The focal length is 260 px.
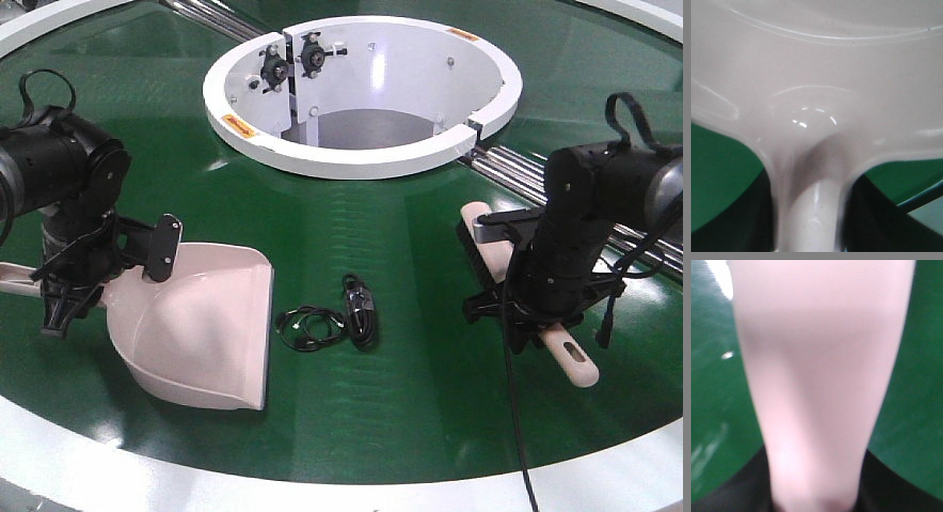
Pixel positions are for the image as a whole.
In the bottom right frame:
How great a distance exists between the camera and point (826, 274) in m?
0.062

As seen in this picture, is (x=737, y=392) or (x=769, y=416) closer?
(x=769, y=416)

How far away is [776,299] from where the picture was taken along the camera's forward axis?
0.238 ft

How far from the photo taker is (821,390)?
7.4 cm

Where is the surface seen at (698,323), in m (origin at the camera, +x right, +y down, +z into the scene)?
(-0.067, -0.036, 0.145)

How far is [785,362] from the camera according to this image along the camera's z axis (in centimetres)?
7.6

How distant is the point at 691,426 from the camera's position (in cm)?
16.9

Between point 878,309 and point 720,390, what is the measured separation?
0.115 m

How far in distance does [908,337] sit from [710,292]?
11.5 cm

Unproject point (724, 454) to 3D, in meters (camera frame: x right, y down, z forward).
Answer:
(-0.063, 0.046, 0.178)

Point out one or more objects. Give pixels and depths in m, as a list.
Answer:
- handle (819, 391): 0.074 m

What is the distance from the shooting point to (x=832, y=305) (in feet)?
0.224

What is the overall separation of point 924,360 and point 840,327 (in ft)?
0.355

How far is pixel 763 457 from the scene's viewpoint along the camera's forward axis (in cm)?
9.5

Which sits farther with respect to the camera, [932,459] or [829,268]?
[932,459]

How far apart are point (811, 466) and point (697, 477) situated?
132mm

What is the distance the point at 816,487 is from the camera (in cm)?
8.1

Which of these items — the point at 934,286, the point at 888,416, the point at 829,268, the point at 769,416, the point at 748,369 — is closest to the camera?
the point at 829,268
